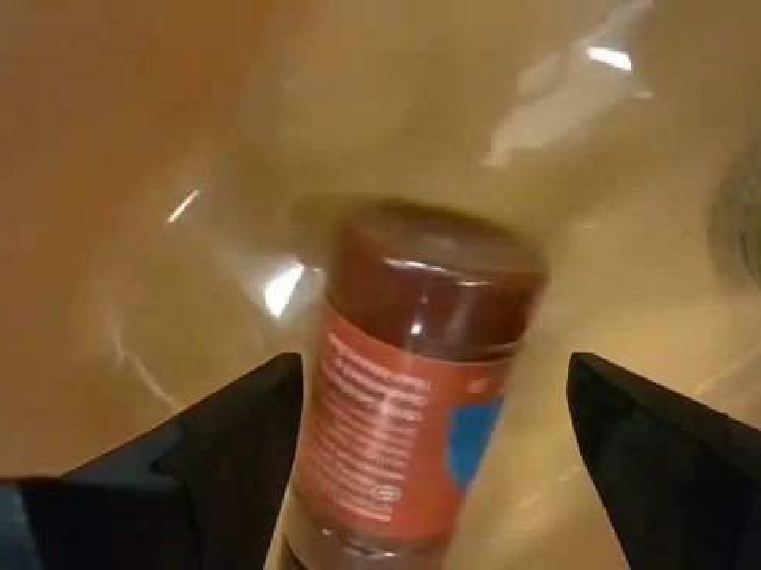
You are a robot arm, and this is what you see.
How far does the camera sit from the red label at [406, 396]?
A) 5.7 centimetres
B) 9.4 centimetres
Answer: B
What lateral offset do the fingertips have to make up to be aligned with the red label at [406, 396]? Measure in centimeters.
Answer: 0.8 centimetres to the left
